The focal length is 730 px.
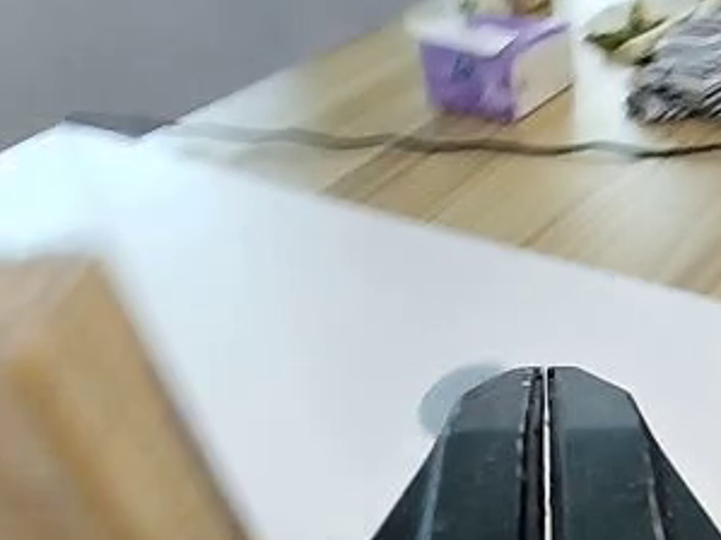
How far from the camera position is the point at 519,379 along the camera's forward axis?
8.6 centimetres

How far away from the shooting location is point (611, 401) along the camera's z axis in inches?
2.99

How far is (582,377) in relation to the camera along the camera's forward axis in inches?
3.31

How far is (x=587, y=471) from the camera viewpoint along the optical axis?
0.213 ft

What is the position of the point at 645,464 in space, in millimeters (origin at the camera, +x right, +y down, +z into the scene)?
(27, 18, 65)

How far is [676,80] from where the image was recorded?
623 millimetres

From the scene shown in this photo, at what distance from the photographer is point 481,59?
0.71m

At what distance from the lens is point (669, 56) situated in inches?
25.81

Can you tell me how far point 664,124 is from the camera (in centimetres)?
62.6

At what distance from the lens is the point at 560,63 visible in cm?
73.9
